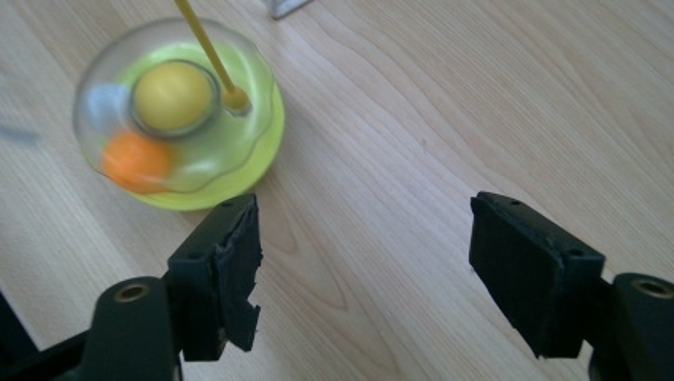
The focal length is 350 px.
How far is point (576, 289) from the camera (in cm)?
6.6
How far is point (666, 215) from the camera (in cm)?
21.7
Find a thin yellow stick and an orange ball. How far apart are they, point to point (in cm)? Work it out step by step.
Thin yellow stick: pixel (234, 99), depth ≈ 15.1 cm
Orange ball: pixel (137, 156), depth ≈ 14.3 cm
Gap in the image plane ≈ 4.6 cm
Depth gap = 15.1 - 14.3 = 0.8 cm
Distance = sqrt(gap in the image plane^2 + depth gap^2) = sqrt(4.6^2 + 0.8^2) = 4.7 cm
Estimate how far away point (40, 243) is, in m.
0.18
